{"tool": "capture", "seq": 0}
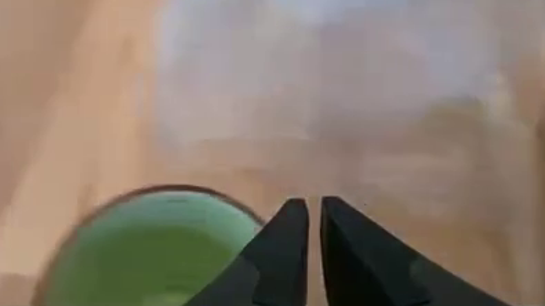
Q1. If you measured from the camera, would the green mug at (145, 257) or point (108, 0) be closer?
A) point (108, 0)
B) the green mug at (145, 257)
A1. B

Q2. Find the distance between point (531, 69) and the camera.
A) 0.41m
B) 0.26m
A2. A

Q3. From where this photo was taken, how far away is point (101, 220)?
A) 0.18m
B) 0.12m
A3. A

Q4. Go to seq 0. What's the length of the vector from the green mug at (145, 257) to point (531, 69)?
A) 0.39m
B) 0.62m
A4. A

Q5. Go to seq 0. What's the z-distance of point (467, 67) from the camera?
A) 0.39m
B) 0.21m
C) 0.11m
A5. A

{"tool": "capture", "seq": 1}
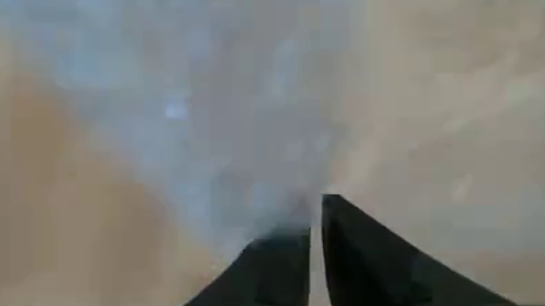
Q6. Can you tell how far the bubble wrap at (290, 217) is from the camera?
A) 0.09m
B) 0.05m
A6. A

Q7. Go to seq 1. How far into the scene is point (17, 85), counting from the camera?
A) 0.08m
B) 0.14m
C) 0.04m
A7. B

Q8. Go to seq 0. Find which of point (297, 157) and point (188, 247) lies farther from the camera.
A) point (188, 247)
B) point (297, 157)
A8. B

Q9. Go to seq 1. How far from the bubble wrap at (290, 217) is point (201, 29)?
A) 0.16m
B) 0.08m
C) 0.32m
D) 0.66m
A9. B

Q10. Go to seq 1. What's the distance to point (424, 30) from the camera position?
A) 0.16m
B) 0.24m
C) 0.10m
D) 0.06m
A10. A

